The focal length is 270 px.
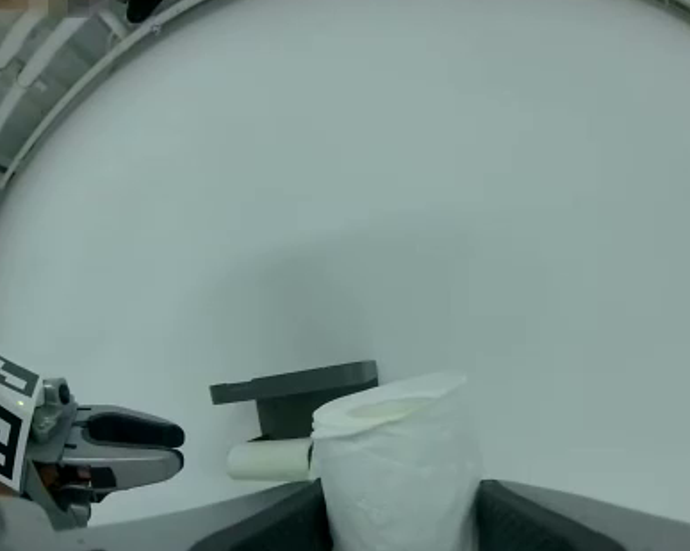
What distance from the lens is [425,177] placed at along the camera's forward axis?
377 mm

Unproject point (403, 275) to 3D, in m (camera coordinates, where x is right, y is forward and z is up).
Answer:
(0.074, 0.339, 0.001)

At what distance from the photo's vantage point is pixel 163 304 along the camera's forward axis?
1.427 feet

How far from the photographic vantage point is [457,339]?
29.8 cm

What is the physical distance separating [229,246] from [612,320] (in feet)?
1.866

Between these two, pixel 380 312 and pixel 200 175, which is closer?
pixel 380 312

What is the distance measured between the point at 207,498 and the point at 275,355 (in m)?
0.266

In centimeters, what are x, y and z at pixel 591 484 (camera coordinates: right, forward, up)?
(31.9, 18.8, -26.2)

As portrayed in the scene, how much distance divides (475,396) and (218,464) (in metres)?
0.382

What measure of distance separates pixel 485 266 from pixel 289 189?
307 mm

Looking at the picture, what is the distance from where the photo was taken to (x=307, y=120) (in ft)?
1.543

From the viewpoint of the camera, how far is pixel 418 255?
1.124ft

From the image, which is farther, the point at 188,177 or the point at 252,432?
the point at 188,177

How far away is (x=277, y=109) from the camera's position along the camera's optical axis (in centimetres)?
50.2

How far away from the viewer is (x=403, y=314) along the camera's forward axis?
0.324 meters

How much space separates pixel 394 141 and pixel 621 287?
1.309 ft

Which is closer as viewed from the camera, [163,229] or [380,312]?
[380,312]

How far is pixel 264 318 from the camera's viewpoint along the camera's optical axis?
0.372 meters

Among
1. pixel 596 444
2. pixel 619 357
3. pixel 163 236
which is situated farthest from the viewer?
pixel 163 236

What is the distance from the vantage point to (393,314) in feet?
1.073

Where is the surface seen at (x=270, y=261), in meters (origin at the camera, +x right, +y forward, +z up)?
(-0.107, 0.396, 0.022)

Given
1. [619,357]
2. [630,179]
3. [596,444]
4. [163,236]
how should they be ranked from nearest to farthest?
[596,444]
[619,357]
[630,179]
[163,236]

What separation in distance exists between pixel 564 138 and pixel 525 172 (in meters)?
0.121
